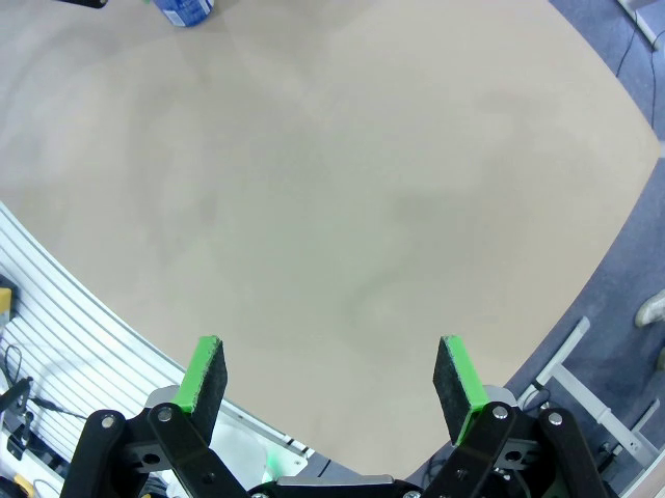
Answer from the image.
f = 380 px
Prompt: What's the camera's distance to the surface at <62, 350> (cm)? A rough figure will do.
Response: 54

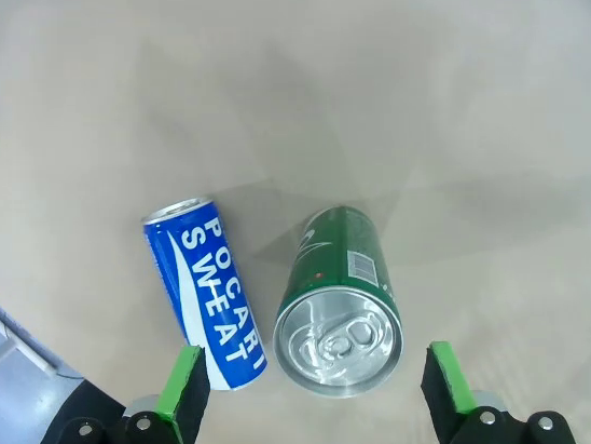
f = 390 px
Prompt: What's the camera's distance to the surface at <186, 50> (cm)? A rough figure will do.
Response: 24

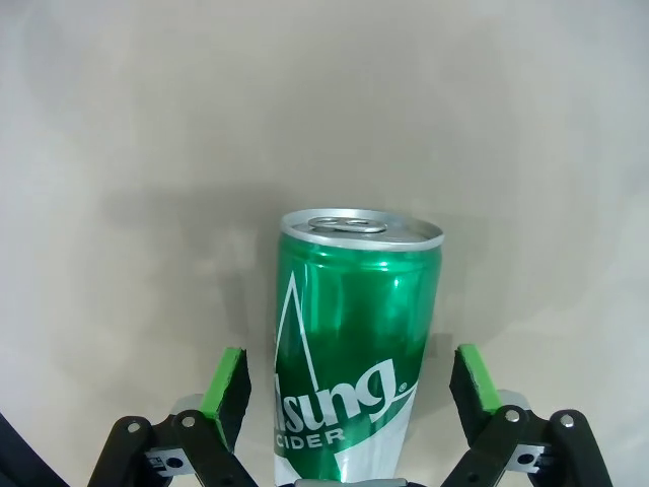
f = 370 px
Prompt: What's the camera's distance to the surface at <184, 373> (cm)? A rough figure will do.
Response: 16

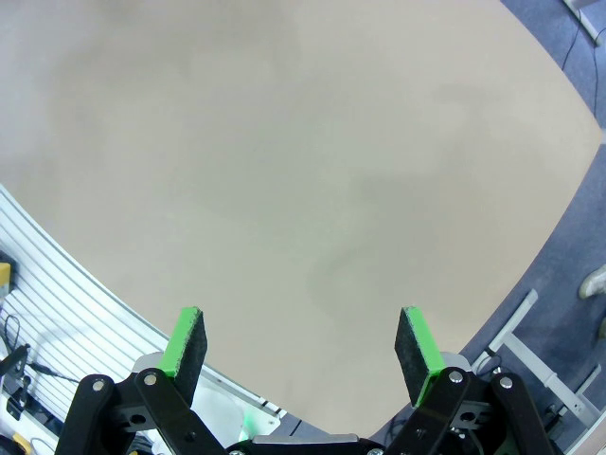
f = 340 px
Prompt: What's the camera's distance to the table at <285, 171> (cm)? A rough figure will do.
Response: 36

